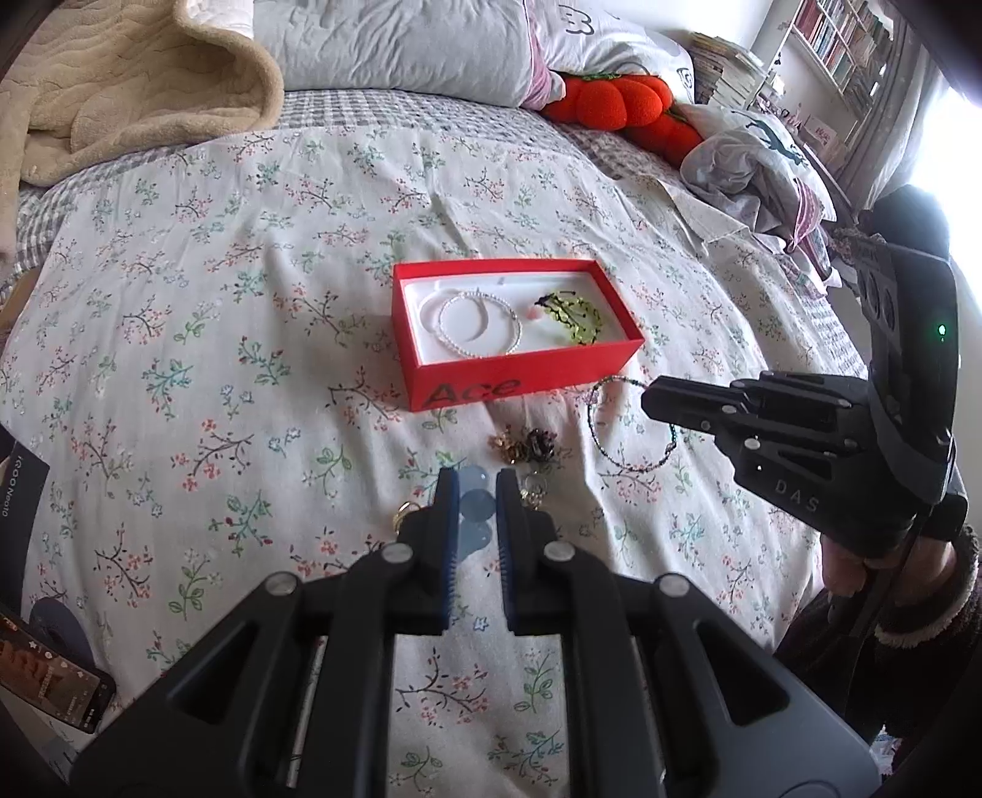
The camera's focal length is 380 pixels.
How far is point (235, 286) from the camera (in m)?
0.272
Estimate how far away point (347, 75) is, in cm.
49.0
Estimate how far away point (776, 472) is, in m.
0.102
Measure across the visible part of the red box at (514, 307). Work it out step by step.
Physical span ≈ 10.8 cm
Edge pixels: (507, 259), (527, 392)
Span in the image = √((527 - 507)² + (392 - 259)²) = 134 px
